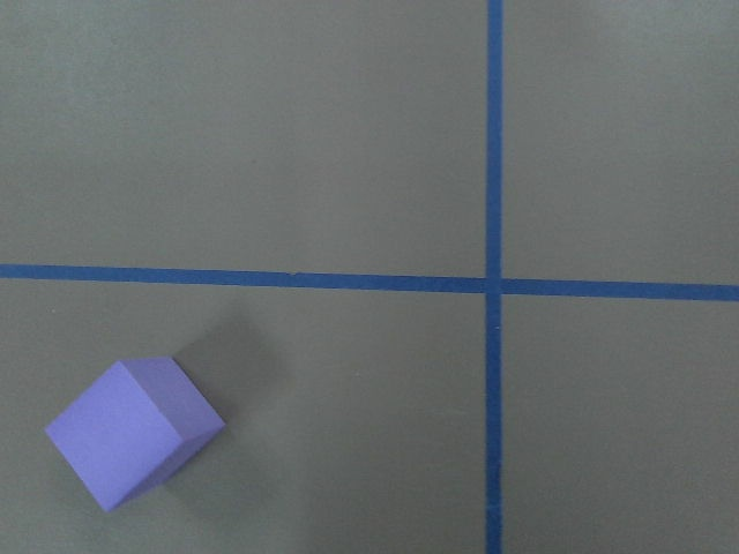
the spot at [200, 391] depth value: 0.36 metres.
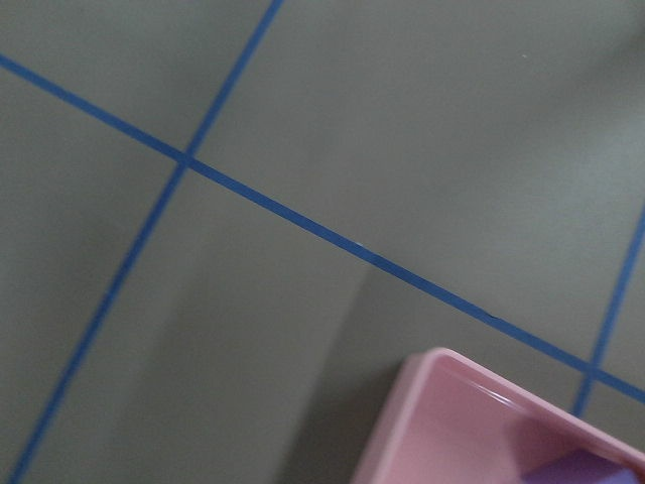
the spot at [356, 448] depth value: 0.40 metres.
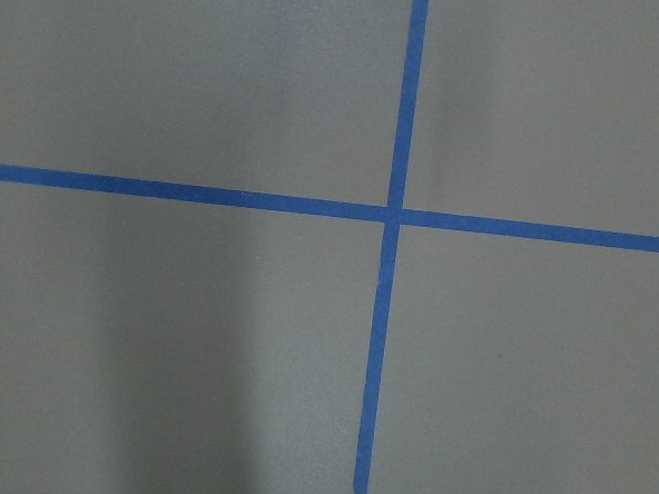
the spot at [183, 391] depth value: 0.33 metres.
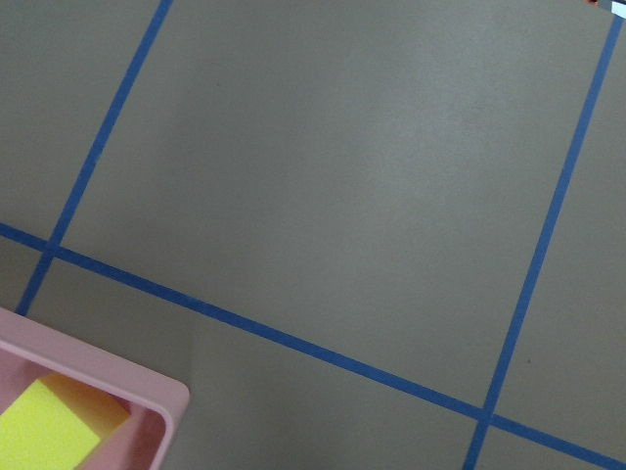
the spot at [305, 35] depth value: 0.41 metres.
